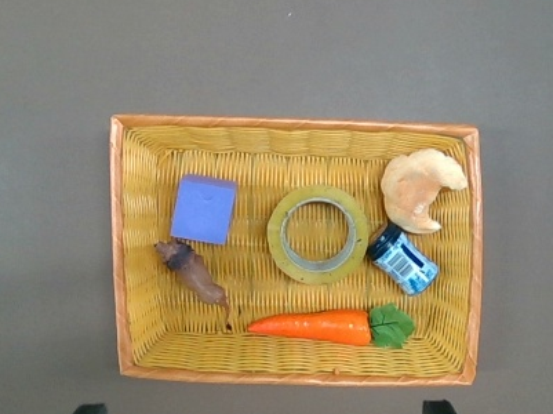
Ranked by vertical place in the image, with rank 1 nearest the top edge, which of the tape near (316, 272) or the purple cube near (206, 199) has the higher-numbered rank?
The tape.
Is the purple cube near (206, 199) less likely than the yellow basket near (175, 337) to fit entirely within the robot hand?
No.
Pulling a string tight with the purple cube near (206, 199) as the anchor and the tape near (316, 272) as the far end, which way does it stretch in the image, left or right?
Right.
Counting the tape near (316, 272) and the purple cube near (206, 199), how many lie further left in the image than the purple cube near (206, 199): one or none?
None.
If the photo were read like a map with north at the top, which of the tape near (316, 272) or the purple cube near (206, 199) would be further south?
The tape.
